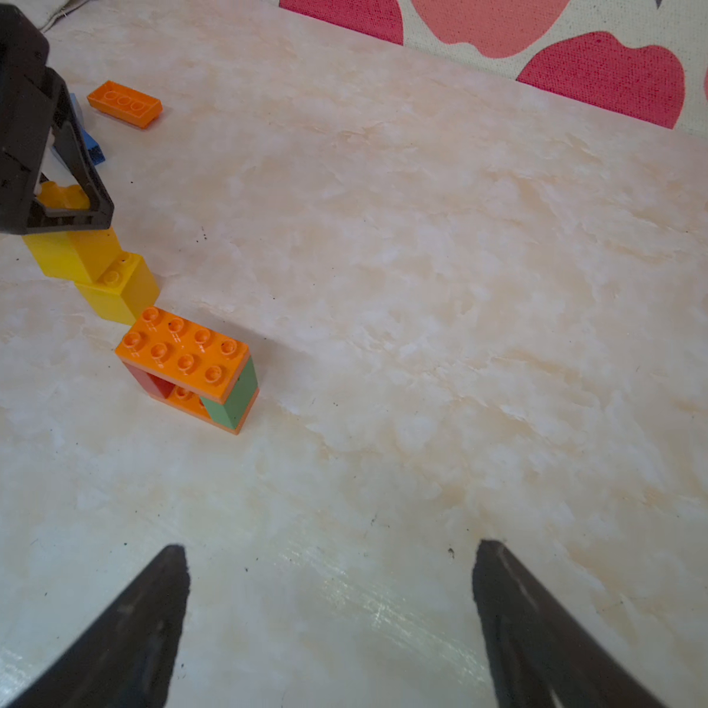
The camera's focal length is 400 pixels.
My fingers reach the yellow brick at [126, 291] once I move thirteen centimetres to the left, zero centimetres up and eighteen centimetres forward.
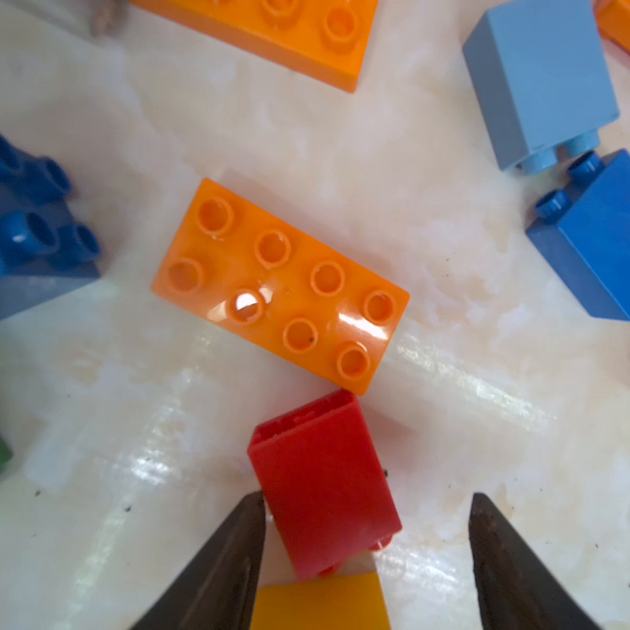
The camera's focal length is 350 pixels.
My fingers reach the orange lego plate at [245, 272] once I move three centimetres to the left, five centimetres up and three centimetres forward.
